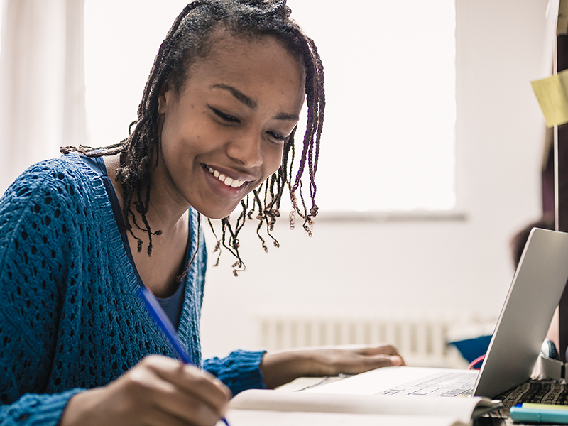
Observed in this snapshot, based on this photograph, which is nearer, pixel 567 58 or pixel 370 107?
pixel 567 58

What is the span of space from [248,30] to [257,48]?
0.03m

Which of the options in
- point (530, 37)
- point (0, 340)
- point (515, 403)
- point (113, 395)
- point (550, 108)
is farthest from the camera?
point (530, 37)

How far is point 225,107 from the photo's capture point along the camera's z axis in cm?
79

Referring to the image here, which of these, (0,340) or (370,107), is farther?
(370,107)

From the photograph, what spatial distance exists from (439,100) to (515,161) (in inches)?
16.7

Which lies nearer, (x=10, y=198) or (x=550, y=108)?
(x=10, y=198)

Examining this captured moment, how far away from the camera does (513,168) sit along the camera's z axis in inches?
103

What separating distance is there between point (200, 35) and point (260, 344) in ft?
6.76

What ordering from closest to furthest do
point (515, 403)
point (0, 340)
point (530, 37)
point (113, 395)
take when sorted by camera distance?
point (113, 395)
point (0, 340)
point (515, 403)
point (530, 37)

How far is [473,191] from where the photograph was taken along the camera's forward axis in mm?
2655

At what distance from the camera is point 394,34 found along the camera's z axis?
276 cm

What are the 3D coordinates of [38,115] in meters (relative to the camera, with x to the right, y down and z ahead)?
(-1.19, -0.47, 2.88)

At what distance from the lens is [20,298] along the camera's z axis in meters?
0.62

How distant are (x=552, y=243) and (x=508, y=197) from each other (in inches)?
76.8

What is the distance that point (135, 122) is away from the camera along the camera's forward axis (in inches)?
36.6

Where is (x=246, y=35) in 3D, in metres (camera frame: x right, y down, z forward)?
(-0.05, -0.24, 0.82)

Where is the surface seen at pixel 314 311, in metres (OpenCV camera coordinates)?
(0.13, 0.43, 2.64)

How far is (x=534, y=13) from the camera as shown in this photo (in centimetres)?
261

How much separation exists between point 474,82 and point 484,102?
10 centimetres

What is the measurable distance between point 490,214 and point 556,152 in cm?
162

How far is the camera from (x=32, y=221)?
66cm

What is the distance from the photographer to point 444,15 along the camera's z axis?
8.95 ft
